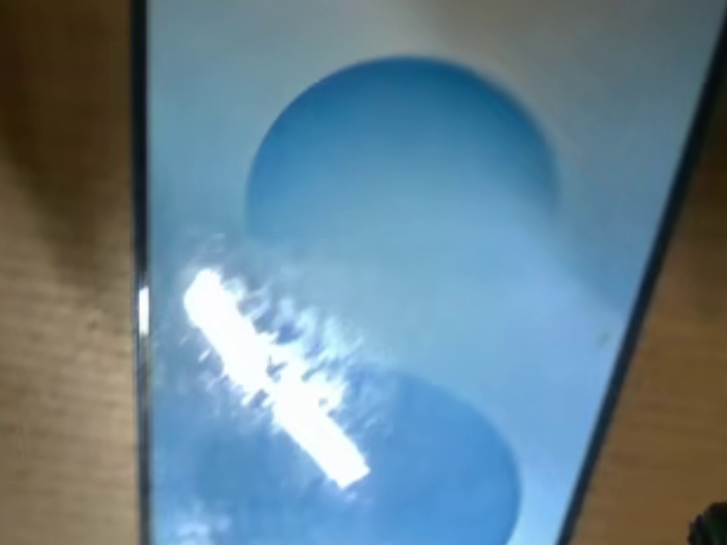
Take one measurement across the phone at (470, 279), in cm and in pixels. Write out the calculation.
True size ≈ 7.4 cm
Edges: (140, 279), (650, 279)
Apparent size = 650 − 140 = 510 px
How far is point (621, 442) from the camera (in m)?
0.14
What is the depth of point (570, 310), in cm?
11.3
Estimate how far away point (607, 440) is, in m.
0.13
